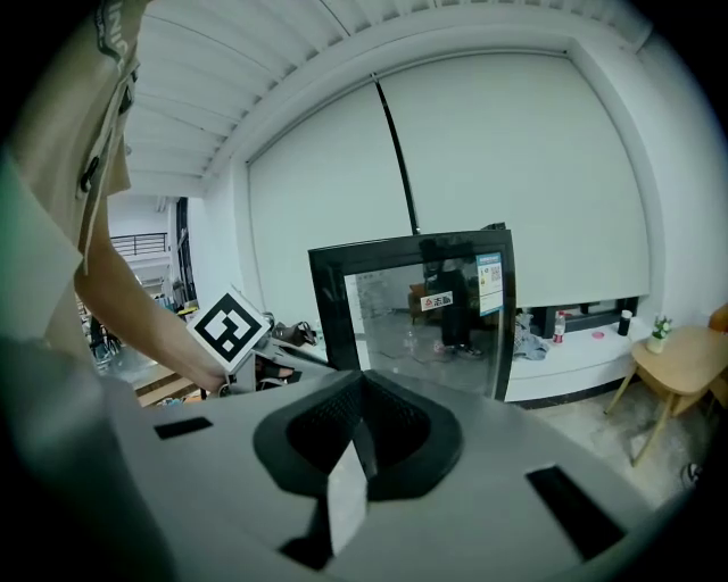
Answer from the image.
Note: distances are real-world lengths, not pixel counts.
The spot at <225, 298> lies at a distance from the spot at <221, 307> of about 11 mm.
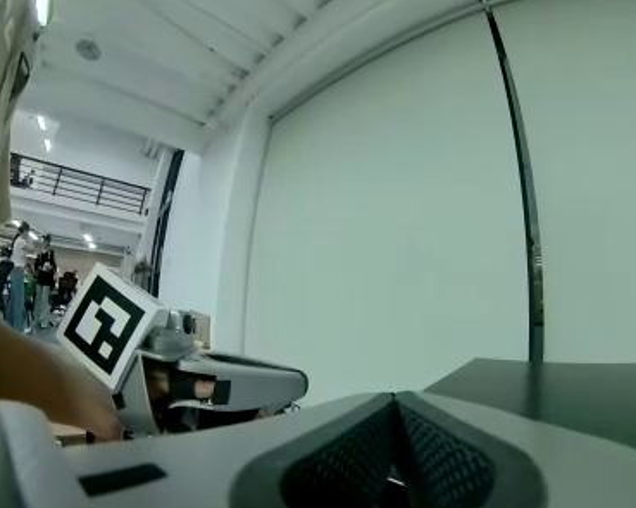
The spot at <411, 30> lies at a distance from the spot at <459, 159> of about 945 mm.
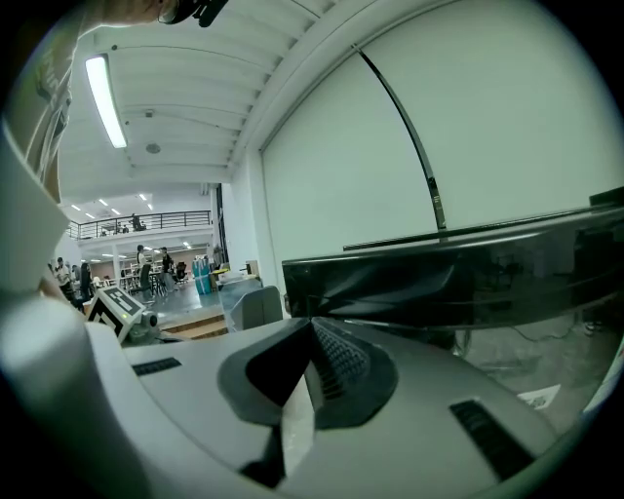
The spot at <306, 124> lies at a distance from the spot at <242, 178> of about 1343 mm.
